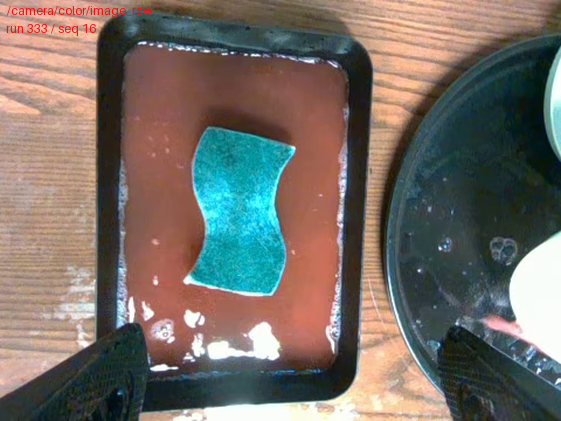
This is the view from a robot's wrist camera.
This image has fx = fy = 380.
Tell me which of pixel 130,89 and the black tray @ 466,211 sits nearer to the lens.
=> Pixel 130,89.
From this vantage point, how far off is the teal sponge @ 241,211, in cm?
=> 29.7 cm.
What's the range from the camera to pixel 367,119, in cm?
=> 28.9 cm.
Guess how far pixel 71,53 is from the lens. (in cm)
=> 27.8 cm.
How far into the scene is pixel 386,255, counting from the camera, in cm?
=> 31.1 cm.
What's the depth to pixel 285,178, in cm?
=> 30.3 cm.
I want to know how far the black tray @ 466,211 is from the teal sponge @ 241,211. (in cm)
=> 19.6 cm.
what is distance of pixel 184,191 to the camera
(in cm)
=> 29.1 cm.
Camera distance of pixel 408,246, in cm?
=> 31.7 cm.
